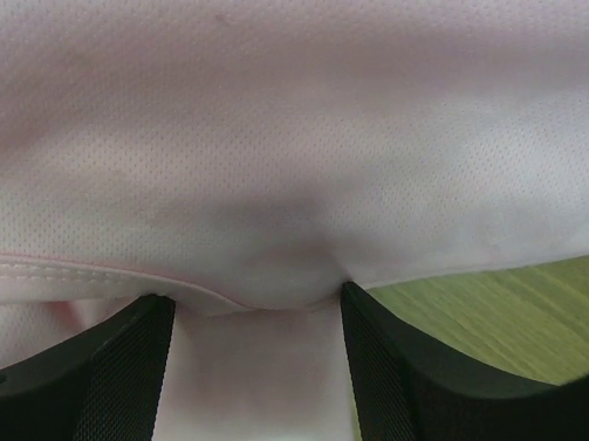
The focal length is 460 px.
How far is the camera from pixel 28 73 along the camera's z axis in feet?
0.308

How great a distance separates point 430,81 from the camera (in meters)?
0.116

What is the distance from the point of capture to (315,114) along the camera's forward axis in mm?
114

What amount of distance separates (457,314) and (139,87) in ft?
0.424

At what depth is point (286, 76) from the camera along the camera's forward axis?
0.354 feet

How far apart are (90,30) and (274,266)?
75 mm

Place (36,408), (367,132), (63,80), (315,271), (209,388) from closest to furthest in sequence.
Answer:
(36,408), (63,80), (367,132), (315,271), (209,388)

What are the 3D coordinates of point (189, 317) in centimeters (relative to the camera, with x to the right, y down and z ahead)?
(-3.5, 3.2, 15.0)

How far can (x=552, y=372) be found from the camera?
0.177m

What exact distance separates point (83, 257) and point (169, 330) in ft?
0.117

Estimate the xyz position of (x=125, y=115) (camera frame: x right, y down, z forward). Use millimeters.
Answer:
(-38, -24, 104)

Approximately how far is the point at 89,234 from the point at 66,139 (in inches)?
0.95

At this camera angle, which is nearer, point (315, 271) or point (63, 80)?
point (63, 80)

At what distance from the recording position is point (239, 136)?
0.111m

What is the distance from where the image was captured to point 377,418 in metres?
0.097

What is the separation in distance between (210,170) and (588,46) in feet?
0.322

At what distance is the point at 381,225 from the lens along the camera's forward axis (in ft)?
0.431

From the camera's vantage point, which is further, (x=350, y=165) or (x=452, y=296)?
(x=452, y=296)

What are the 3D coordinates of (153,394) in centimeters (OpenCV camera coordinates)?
(-3.8, 4.7, 12.1)

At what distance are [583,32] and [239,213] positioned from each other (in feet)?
0.310

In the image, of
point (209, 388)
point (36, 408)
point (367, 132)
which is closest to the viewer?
point (36, 408)

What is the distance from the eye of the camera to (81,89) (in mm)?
99
